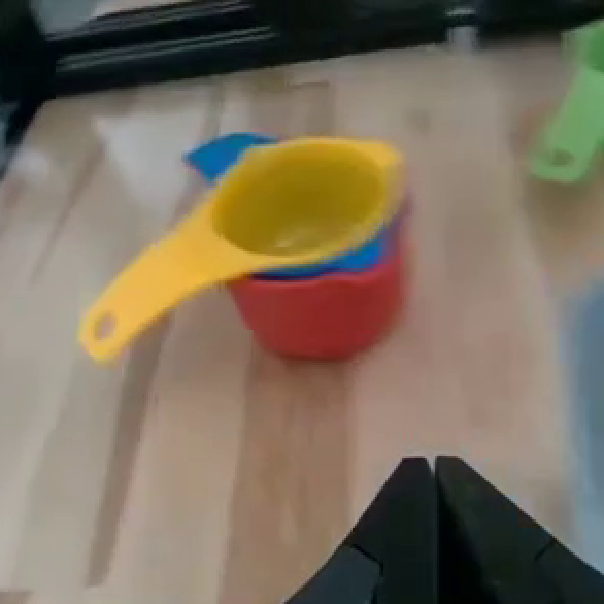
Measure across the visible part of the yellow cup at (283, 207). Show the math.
Real span ≈ 13.1 cm
Opposite edges: (108, 287), (399, 156)
Span in the image = sqrt((399 - 108)^2 + (287 - 156)^2) = 319 px
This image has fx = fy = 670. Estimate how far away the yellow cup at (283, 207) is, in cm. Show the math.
Distance from the camera = focal length * real span / span in the image = 670 * 13.1 / 319 = 27.5 cm
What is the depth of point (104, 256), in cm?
36.6
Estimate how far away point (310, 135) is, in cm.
41.3
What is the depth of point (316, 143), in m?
0.29
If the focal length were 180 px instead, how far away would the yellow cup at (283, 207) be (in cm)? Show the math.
Distance from the camera = focal length * real span / span in the image = 180 * 13.1 / 319 = 7.4 cm
